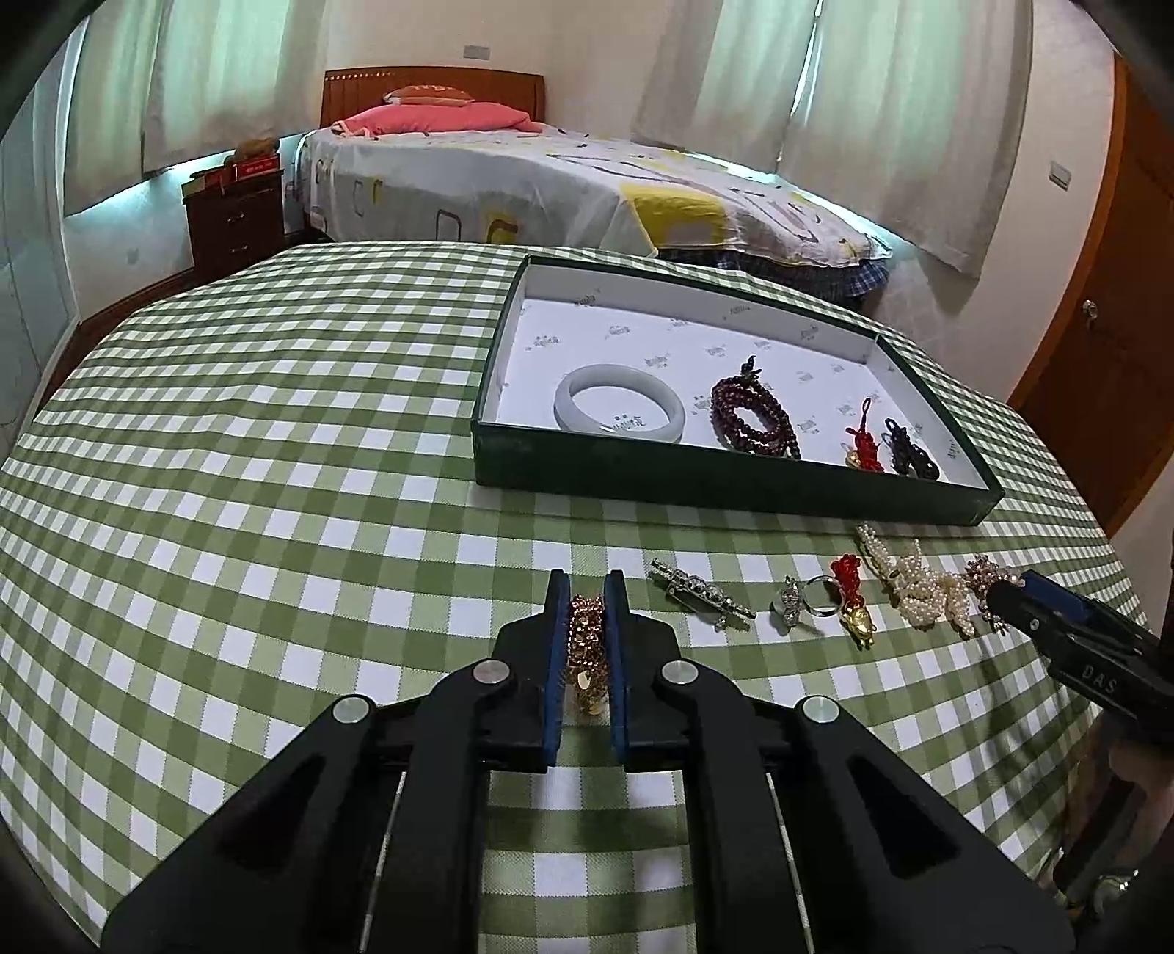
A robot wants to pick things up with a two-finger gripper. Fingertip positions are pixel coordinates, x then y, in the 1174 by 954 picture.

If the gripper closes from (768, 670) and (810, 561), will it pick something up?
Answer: No

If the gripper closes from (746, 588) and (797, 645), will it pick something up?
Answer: No

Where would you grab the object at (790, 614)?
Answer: [[761, 558], [808, 655]]

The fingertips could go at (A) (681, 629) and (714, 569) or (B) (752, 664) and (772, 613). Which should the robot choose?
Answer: A

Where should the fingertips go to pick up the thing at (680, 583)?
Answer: [[681, 627], [713, 572]]

